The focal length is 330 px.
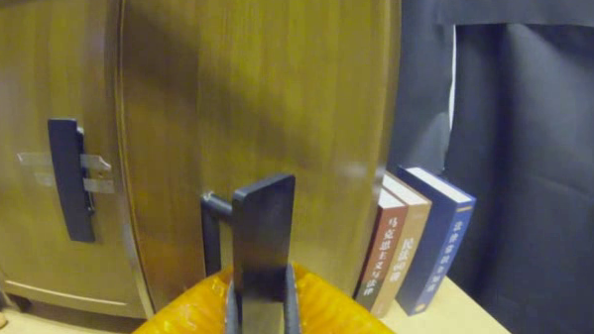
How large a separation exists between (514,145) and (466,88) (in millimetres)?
342

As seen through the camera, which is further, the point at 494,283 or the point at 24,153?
the point at 494,283

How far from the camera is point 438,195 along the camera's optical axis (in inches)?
18.60

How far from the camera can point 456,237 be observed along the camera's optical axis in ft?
1.501

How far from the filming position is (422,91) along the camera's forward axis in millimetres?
1098

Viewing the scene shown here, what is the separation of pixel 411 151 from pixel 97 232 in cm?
112.1

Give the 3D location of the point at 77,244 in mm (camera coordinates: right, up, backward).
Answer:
(-254, -111, -299)

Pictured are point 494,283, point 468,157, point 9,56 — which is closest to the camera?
point 9,56

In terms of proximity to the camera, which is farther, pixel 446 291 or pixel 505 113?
pixel 505 113

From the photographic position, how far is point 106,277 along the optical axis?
32.4cm

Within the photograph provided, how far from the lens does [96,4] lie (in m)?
0.212

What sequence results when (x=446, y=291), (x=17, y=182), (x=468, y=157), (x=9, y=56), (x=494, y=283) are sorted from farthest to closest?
(x=468, y=157) > (x=494, y=283) > (x=446, y=291) > (x=17, y=182) > (x=9, y=56)

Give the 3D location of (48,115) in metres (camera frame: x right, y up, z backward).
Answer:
(-0.245, 0.054, -0.239)

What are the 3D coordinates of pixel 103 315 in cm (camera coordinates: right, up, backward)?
(-32.6, -30.8, -42.4)

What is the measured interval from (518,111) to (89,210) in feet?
3.218

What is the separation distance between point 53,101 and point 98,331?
42.7 centimetres

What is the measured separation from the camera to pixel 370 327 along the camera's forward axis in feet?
0.302

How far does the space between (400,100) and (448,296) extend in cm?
78.6

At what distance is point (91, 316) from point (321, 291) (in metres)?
0.526

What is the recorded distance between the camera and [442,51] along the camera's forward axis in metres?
1.048

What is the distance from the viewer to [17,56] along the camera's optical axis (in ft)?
0.679

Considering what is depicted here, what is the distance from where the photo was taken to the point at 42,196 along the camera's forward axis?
0.269 meters

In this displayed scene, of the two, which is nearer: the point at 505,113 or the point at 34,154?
the point at 34,154
